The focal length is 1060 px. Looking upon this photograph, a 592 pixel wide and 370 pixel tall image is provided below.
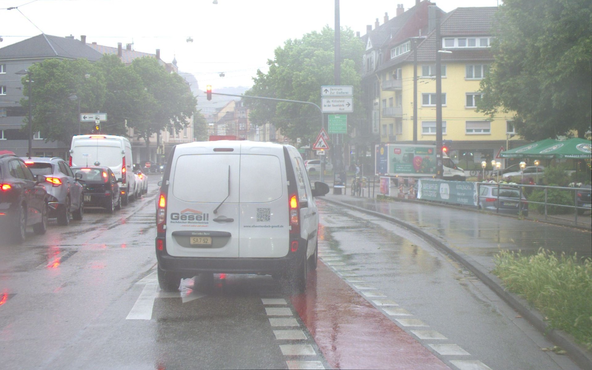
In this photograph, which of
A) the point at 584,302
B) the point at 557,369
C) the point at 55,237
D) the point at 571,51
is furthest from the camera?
the point at 571,51

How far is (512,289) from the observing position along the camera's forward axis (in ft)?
40.2

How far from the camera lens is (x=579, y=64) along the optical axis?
32.2 meters

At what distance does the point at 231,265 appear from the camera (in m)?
11.5

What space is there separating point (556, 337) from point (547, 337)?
0.32 meters

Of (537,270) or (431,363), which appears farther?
(537,270)

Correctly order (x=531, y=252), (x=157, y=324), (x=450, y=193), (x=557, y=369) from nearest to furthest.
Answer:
(x=557, y=369) < (x=157, y=324) < (x=531, y=252) < (x=450, y=193)

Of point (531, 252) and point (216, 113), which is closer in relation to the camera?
point (216, 113)

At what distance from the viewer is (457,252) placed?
60.1 feet

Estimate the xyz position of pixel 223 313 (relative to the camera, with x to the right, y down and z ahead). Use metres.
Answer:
(-0.77, 1.43, 11.45)

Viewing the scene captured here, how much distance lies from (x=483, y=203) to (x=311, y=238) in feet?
66.8

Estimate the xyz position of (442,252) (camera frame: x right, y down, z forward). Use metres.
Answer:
(2.60, 1.24, 18.45)

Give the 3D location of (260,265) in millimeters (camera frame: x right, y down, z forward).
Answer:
(-368, 908, 11520)

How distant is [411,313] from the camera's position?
434 inches

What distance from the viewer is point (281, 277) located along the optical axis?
1170cm

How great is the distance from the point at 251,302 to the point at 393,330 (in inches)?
86.5

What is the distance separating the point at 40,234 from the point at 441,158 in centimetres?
5600

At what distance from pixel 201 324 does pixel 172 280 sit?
566 mm

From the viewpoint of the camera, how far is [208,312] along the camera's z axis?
1146 cm

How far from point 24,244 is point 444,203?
19263 mm

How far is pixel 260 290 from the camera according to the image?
38.1ft

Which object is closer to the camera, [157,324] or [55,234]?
[157,324]

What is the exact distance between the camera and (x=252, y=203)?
1154 centimetres
